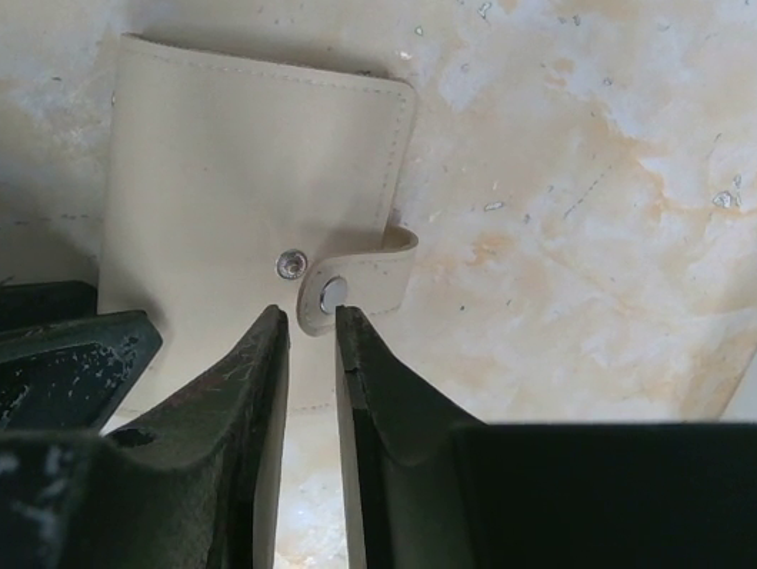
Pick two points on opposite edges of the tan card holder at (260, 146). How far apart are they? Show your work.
Real size ≈ 8.5 cm
Edge pixels: (105, 224), (414, 248)
Size in pixels = √((414 - 105)² + (248 - 224)²) = 310 px
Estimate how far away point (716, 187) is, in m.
0.208
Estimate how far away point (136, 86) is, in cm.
14.5
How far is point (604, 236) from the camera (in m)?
0.207
